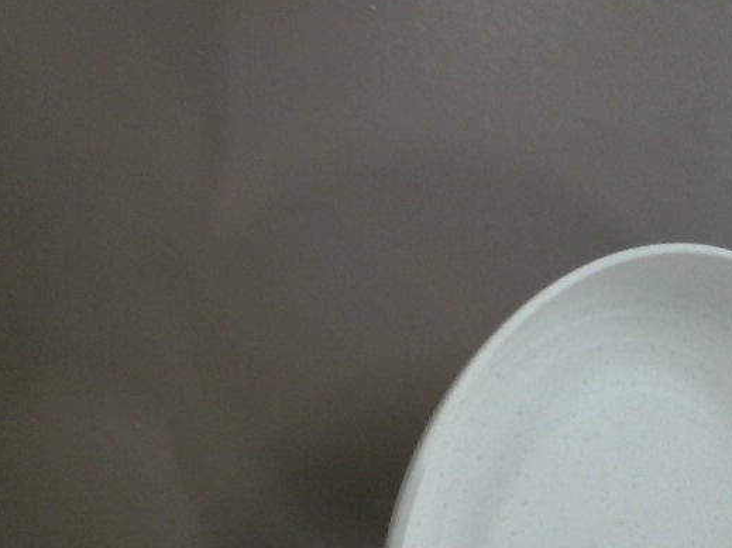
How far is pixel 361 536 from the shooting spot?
248 mm

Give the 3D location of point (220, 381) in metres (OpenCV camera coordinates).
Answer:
(-0.053, 0.039, 0.238)

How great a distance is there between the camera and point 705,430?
0.217m

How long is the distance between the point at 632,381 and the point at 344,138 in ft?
0.436

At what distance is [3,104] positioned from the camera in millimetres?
225

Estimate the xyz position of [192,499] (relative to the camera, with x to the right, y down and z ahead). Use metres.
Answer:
(-0.063, 0.082, 0.233)

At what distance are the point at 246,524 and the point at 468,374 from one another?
11.3 cm

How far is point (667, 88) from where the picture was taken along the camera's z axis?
28.7 cm

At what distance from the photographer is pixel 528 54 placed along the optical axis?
0.896ft

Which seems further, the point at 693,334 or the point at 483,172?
the point at 483,172

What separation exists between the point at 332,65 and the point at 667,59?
0.478ft

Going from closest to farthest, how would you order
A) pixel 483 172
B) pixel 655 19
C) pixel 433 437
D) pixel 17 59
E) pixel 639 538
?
pixel 433 437 < pixel 639 538 < pixel 17 59 < pixel 483 172 < pixel 655 19

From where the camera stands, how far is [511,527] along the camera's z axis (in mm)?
191

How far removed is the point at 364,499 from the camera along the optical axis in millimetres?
249

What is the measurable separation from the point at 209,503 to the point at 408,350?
0.307 feet

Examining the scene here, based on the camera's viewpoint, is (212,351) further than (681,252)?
Yes

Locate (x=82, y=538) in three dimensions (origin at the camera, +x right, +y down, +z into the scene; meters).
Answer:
(-0.099, 0.093, 0.223)

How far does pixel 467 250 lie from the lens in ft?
0.864

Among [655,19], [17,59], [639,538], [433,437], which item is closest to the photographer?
[433,437]

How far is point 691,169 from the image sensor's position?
28.9 centimetres

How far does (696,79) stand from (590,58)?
50 millimetres

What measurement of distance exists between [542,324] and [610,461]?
53mm

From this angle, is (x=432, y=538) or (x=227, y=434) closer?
(x=432, y=538)
